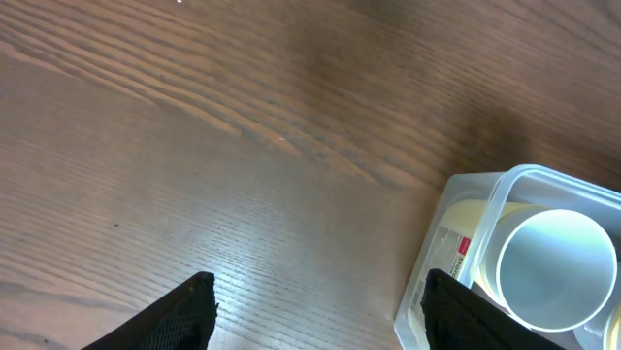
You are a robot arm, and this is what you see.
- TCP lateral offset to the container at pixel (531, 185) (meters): 0.150 right
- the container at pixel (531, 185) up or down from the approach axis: down
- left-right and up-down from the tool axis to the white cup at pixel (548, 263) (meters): 0.175 right; 0.088 down
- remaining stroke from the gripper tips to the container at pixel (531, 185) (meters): 0.119
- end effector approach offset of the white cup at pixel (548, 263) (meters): 0.108
